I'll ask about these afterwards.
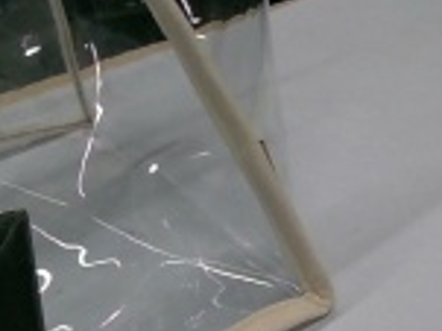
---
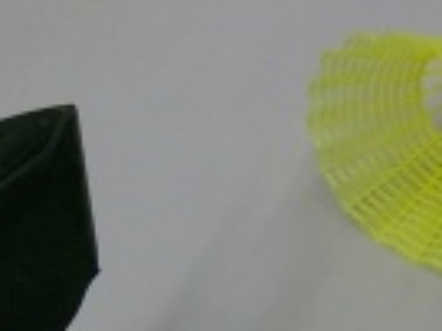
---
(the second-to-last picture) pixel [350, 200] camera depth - 27cm.
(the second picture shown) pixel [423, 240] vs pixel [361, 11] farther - Pixel [361, 11].
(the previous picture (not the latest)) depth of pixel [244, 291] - 23cm.
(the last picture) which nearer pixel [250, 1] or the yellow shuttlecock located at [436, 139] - The yellow shuttlecock located at [436, 139].
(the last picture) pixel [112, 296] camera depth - 21cm.
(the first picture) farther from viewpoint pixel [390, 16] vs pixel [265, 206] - Pixel [390, 16].
